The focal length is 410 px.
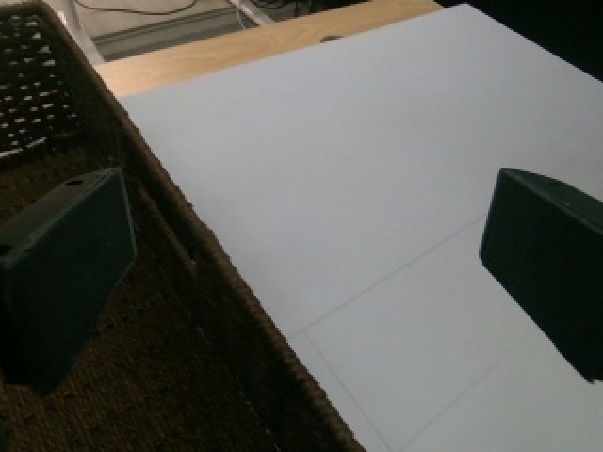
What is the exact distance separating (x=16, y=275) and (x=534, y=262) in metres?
0.093

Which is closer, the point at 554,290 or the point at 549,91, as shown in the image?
the point at 554,290

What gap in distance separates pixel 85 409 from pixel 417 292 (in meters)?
0.235

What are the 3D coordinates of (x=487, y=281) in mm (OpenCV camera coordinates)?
(148, 44, 334)

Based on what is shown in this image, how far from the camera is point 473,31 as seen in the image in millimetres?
609

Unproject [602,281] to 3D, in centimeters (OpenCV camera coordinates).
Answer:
(4.9, 0.9, 6.9)

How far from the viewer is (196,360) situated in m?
0.254

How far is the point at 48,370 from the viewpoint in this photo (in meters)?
0.066

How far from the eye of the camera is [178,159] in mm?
356

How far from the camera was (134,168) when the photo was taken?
0.729 ft

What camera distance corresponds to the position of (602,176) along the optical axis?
0.446 meters

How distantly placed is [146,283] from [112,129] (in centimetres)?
10.8

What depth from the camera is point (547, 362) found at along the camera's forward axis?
300 millimetres

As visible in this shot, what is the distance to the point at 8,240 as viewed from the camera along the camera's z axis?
0.062 m

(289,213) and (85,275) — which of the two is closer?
(85,275)

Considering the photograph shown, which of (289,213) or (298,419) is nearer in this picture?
(298,419)

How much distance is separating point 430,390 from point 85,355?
0.723 feet

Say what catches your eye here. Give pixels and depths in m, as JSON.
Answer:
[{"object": "basket floor", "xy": [134, 375], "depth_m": 0.242}]
